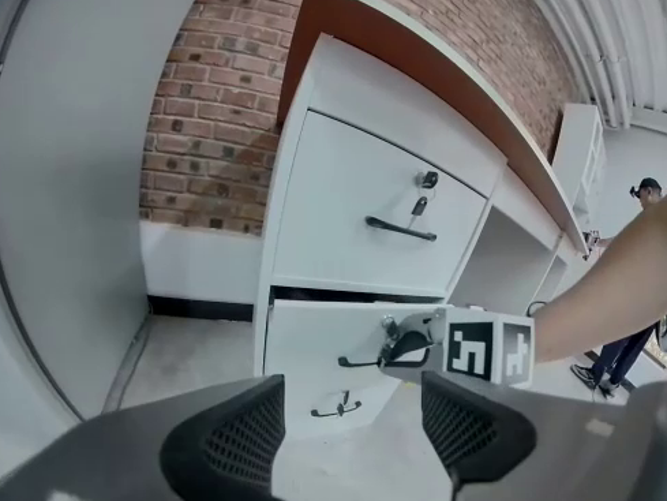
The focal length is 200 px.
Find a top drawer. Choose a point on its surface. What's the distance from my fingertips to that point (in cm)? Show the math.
Where the fingertips would meet: pixel (372, 370), depth ≈ 11.0 cm
Top drawer: pixel (351, 176), depth ≈ 20.8 cm
Ahead = object depth − fingertip depth = 20.8 − 11.0 = 9.8 cm
Right of the fingertips ≈ -1.6 cm
Down from the fingertips ≈ -16.1 cm
Straight-line distance = √(ahead² + right² + down²) = √(9.8² + (-1.6)² + (-16.1)²) = 18.9 cm
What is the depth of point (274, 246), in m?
0.21
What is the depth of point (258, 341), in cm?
25.7
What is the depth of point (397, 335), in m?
0.29
